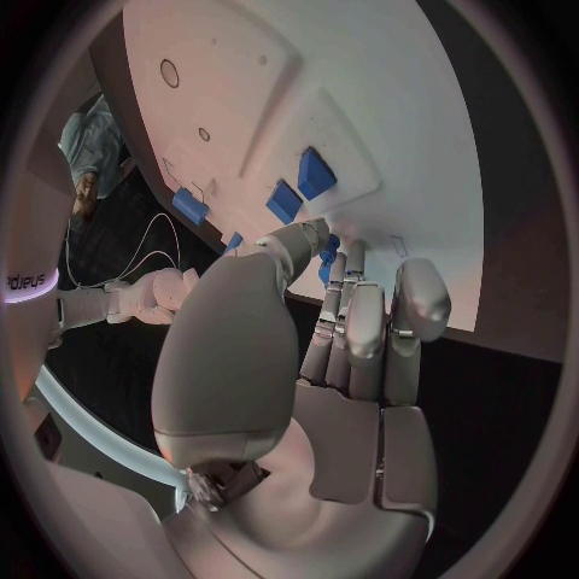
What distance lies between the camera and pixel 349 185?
84 mm

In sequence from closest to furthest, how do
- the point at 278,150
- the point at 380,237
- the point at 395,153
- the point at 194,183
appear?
the point at 395,153 → the point at 278,150 → the point at 380,237 → the point at 194,183

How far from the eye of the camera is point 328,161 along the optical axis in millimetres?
79

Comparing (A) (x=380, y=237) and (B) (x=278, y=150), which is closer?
(B) (x=278, y=150)

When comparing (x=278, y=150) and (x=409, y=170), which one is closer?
(x=409, y=170)

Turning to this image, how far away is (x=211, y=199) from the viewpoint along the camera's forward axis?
0.711 ft

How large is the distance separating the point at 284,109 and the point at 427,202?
9.1 cm

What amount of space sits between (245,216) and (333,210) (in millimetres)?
126

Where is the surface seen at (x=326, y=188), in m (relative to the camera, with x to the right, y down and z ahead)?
(0.020, -0.046, 0.085)

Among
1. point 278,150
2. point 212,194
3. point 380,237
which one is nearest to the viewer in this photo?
point 278,150

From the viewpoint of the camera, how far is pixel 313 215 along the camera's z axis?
0.401 ft

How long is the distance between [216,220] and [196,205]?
0.049 meters

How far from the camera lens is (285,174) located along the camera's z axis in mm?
103

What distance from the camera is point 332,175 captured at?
84mm

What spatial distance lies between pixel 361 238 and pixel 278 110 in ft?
0.323

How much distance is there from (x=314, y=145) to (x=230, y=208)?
6.49 inches

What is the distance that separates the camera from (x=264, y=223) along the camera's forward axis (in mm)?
193

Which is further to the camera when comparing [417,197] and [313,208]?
[313,208]

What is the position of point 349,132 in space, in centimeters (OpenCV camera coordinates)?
(2.8, -6.3, 6.4)

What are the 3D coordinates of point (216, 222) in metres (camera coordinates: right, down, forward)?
(-0.145, -0.105, 0.286)

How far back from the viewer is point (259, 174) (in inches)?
4.58

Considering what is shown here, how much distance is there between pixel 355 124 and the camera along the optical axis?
0.199ft

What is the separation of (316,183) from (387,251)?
7.9 cm
